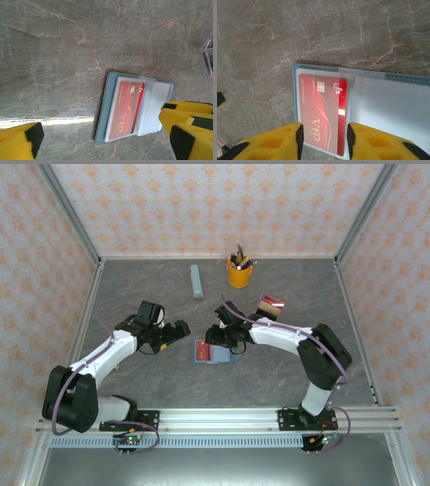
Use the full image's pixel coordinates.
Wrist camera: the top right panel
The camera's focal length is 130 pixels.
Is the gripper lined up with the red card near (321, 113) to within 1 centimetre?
no
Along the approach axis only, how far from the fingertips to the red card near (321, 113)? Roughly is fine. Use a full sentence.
The along-axis distance from the fingertips to the red card near (321, 113) works out to 4 centimetres.
